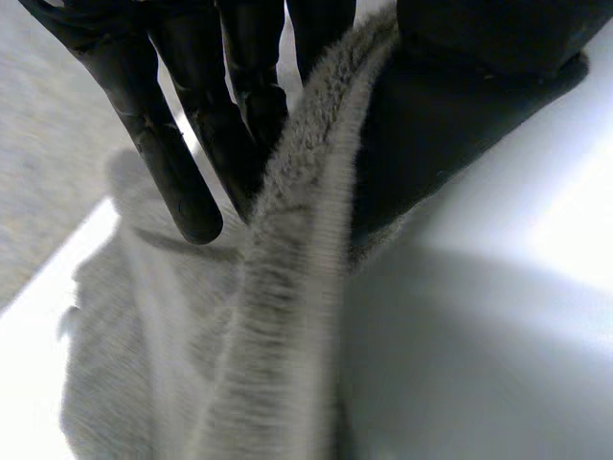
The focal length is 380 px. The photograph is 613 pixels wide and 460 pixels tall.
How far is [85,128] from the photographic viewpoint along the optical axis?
1.799ft

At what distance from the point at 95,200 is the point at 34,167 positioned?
8.7 cm

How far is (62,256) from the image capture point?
0.515 metres

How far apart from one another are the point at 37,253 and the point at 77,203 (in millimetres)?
89

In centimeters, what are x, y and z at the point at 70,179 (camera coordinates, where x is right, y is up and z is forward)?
(-34.9, 7.9, 54.9)

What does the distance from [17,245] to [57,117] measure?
0.190 m

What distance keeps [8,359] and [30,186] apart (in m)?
0.253

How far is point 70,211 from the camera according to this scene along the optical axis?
1.826 ft

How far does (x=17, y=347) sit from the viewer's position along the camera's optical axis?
389mm

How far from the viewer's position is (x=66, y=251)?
0.521m

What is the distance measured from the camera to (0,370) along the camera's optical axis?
37.6cm

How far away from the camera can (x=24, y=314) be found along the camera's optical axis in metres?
0.451

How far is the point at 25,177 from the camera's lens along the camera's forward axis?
20.31 inches

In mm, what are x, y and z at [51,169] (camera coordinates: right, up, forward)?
(-366, 92, 532)

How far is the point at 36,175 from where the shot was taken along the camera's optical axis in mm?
524

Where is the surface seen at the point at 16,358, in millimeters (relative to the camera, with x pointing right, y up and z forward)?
(-289, -125, 371)
